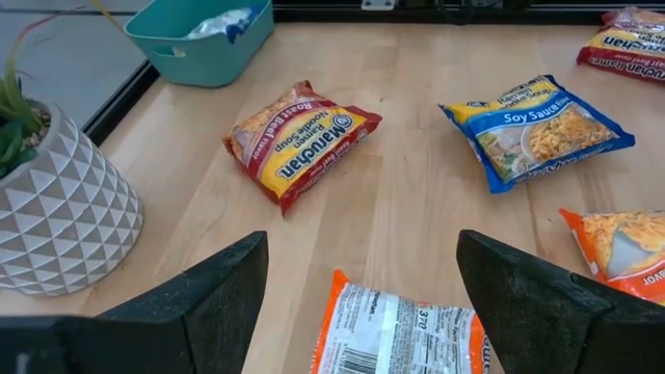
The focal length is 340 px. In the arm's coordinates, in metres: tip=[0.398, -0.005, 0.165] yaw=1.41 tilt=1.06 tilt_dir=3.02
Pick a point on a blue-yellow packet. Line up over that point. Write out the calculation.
Blue-yellow packet: at (536, 130)
Where the gripper would land: (367, 359)
Offset right in the image ≈ 0.166 m
Offset up in the image ≈ 0.182 m
Image right, in the arm's axes = (cos(yaw), sin(yaw)) = (cos(1.41), sin(1.41)) = (0.160, 0.987)
Image up, in the arm's axes = (-sin(yaw), cos(yaw)) = (-0.987, 0.160)
Move = offset right · image right + offset up · image up = 0.166 · (0.160, 0.987) + 0.182 · (-0.987, 0.160) = (-0.153, 0.193) m
Goal = tip + move = (0.398, -0.005) + (-0.153, 0.193) = (0.245, 0.188) m
Distance to move = √((-0.153)² + 0.193²) = 0.246 m
Lined up already (within 0.02 m)? 0.246 ≥ 0.02, so no
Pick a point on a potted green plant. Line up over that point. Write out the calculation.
Potted green plant: at (70, 204)
Where the gripper would land: (367, 359)
Offset right in the image ≈ -0.212 m
Offset up in the image ≈ 0.095 m
Image right, in the arm's axes = (cos(yaw), sin(yaw)) = (cos(1.41), sin(1.41)) = (0.160, 0.987)
Image up, in the arm's axes = (-sin(yaw), cos(yaw)) = (-0.987, 0.160)
Move = offset right · image right + offset up · image up = -0.212 · (0.160, 0.987) + 0.095 · (-0.987, 0.160) = (-0.128, -0.194) m
Goal = tip + move = (0.398, -0.005) + (-0.128, -0.194) = (0.270, -0.199) m
Distance to move = √((-0.128)² + (-0.194)²) = 0.232 m
Lined up already (within 0.02 m)? 0.232 ≥ 0.02, so no
